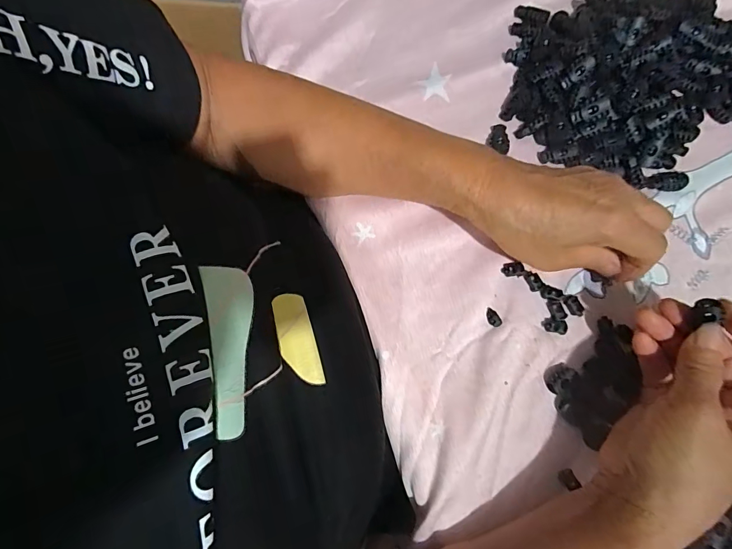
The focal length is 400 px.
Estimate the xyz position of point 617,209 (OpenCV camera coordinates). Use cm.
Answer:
(15.4, -4.0, 24.7)

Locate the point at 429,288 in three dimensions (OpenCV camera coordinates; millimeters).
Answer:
(50, 11, 316)

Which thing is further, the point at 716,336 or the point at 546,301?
the point at 546,301

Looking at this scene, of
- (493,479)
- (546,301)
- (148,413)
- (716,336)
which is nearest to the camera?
(148,413)

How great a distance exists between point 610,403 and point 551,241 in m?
0.13

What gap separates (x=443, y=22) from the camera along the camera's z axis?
369 mm

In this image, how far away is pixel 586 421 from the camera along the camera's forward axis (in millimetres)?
289

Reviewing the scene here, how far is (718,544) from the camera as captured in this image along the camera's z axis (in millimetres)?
262

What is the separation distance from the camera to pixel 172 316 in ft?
0.55

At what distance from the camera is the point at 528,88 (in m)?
0.34

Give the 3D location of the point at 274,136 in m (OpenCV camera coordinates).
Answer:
(-0.064, -0.096, 0.284)

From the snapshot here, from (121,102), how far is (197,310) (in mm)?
128

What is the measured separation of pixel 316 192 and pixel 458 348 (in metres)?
0.16

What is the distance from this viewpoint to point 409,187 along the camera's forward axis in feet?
0.93

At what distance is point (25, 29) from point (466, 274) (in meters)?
0.29

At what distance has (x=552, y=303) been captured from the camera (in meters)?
0.31

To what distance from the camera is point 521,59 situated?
35.4cm

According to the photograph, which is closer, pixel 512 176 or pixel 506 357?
pixel 512 176

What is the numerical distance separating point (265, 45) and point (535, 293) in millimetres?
316

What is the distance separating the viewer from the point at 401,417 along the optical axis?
0.943ft

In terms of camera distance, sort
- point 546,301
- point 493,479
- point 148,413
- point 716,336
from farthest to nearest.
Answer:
1. point 546,301
2. point 493,479
3. point 716,336
4. point 148,413

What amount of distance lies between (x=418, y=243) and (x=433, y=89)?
0.14 meters
